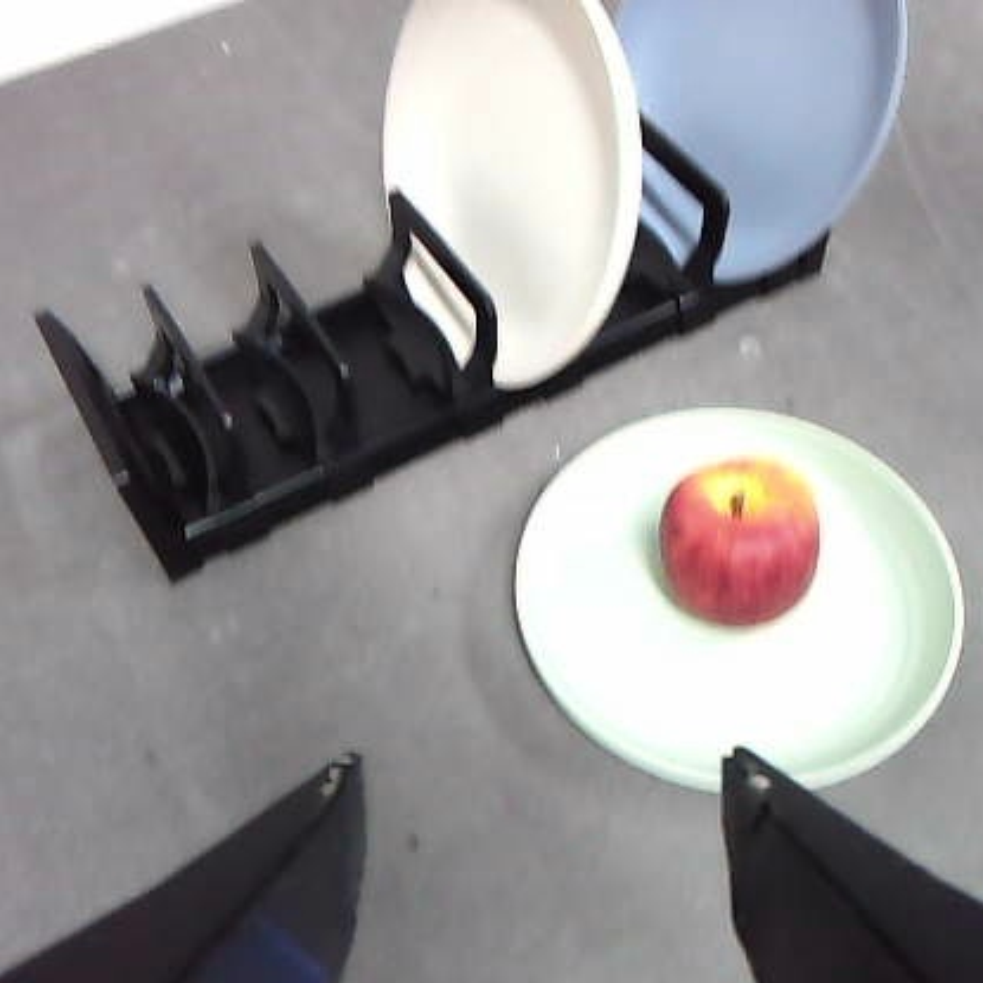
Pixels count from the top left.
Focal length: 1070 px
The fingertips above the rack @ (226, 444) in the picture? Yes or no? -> No.
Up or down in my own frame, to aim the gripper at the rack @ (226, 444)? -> Down.
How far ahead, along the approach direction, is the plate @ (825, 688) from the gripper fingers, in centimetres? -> Around 31.6 cm.
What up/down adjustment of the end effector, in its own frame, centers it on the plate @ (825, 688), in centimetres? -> Down by 14.6 cm.
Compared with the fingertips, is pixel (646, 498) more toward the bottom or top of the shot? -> Top.
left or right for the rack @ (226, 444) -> Left.
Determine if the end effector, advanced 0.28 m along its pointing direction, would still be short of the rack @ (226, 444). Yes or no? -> Yes.
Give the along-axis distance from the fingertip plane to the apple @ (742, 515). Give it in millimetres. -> Around 334 mm.
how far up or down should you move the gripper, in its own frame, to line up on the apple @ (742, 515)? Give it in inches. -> Down by 2.8 in.
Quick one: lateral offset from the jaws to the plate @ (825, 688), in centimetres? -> Right by 12.5 cm.
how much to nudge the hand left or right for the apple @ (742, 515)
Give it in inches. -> Right by 3.4 in.
